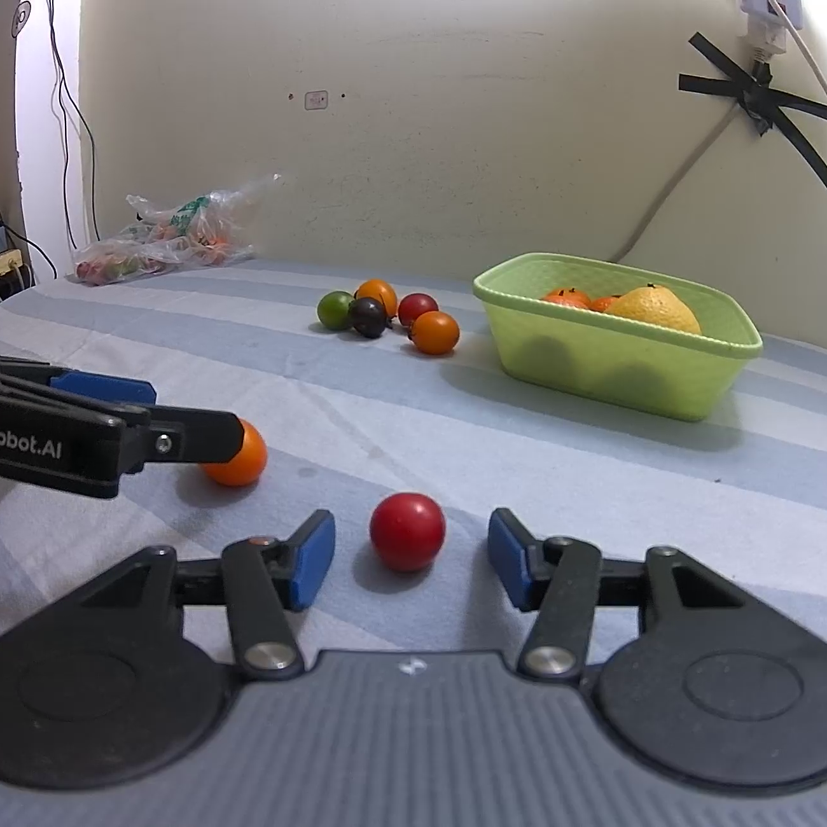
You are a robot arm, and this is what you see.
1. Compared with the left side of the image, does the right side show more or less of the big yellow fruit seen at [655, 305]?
more
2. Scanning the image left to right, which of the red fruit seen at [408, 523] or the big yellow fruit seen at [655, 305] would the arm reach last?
the big yellow fruit
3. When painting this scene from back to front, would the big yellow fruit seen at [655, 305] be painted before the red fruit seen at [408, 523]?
yes
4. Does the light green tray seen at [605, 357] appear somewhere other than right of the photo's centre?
no
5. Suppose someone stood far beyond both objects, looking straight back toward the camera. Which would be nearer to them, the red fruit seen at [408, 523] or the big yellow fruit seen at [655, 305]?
the big yellow fruit
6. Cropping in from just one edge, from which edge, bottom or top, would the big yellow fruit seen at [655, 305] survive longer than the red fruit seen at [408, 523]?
bottom
